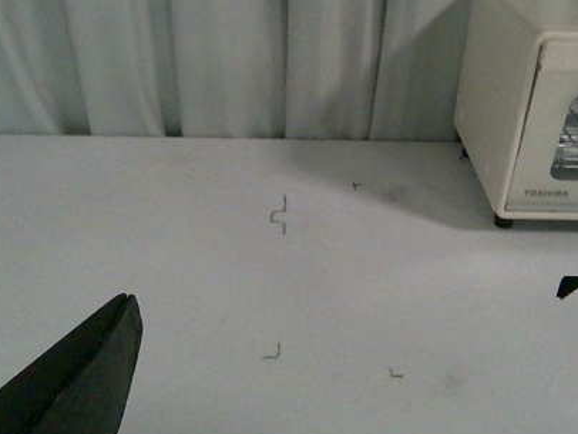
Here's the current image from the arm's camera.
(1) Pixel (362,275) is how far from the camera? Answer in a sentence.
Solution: The depth of pixel (362,275) is 50.8 cm.
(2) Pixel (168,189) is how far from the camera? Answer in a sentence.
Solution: The depth of pixel (168,189) is 62.1 cm.
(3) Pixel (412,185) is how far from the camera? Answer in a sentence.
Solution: The depth of pixel (412,185) is 63.0 cm.
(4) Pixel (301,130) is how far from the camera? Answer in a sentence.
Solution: The depth of pixel (301,130) is 70.1 cm.
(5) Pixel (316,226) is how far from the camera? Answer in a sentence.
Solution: The depth of pixel (316,226) is 56.6 cm.
